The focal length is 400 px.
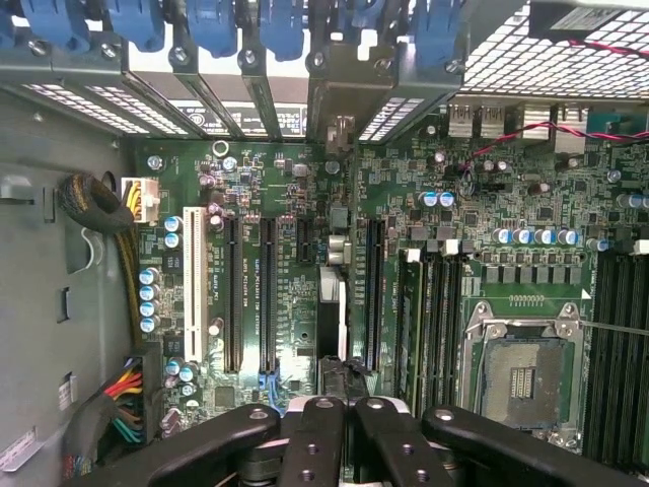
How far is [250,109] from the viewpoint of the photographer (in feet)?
0.53

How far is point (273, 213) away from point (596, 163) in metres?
0.20

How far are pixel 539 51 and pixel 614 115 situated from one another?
0.12 m

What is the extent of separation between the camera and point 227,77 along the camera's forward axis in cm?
12.5

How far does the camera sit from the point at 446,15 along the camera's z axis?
100mm

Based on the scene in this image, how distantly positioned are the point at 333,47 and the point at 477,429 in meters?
0.11

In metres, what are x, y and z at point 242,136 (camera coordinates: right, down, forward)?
(-0.044, -0.061, 0.216)

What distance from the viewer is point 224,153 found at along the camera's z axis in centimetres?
22.5

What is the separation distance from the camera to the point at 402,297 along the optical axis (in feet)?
0.78

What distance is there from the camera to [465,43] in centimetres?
11.5

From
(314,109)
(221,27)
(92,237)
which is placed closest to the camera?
(221,27)

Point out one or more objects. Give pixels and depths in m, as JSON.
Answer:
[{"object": "motherboard", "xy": [293, 293], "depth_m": 0.235}]

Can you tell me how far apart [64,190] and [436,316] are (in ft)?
0.66

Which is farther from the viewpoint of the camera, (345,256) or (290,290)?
(290,290)

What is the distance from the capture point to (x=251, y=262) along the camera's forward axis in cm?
23.1

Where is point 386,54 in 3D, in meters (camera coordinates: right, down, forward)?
(0.019, -0.058, 0.118)

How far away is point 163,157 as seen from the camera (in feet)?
0.73

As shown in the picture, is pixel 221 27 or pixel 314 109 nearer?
pixel 221 27
